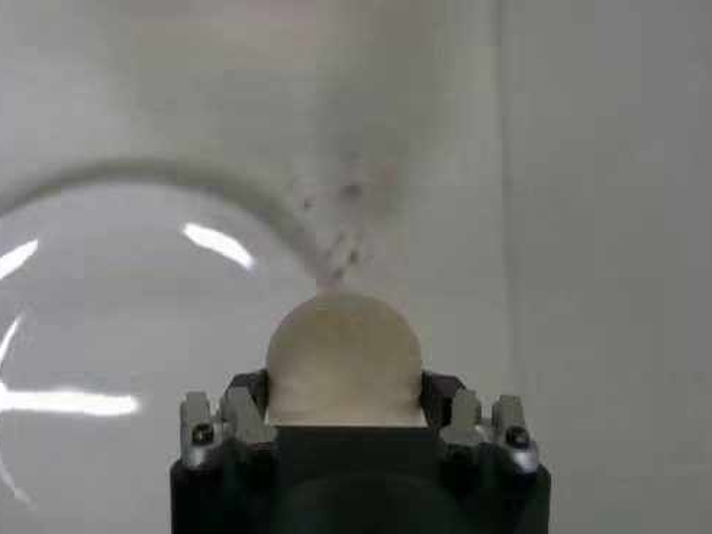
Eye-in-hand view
Find the distance between the plate at (x=70, y=348) and the camera. Report lengths in millimeters.
Answer: 336
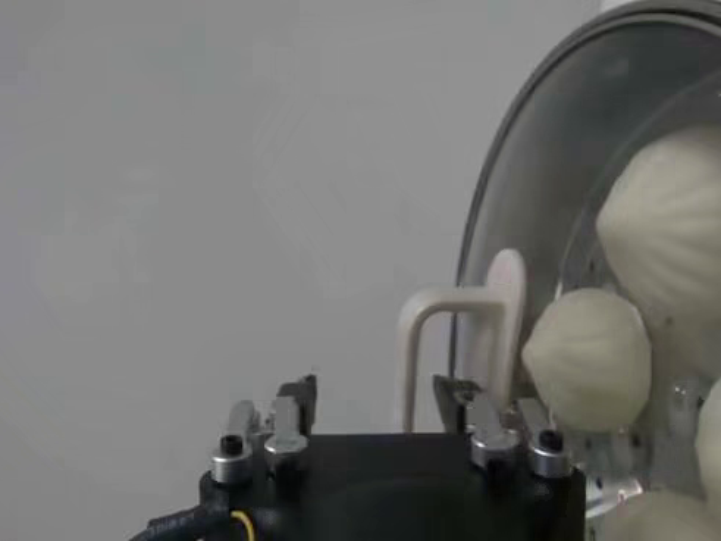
Find the distance between the point at (x=58, y=454) and the camera. Report lengths in millimeters.
Answer: 491
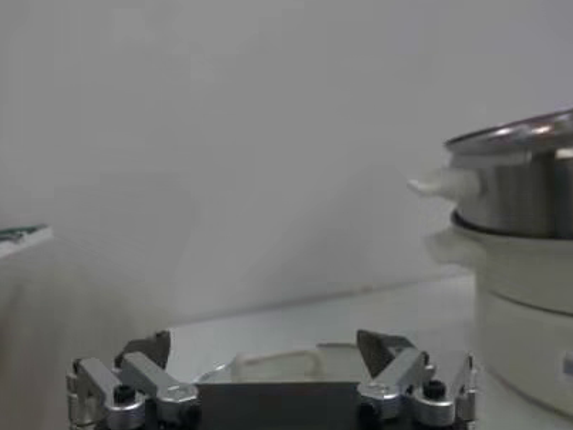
Find the distance between the point at (x=523, y=402) and the camera. Report lengths in millimeters.
Answer: 406
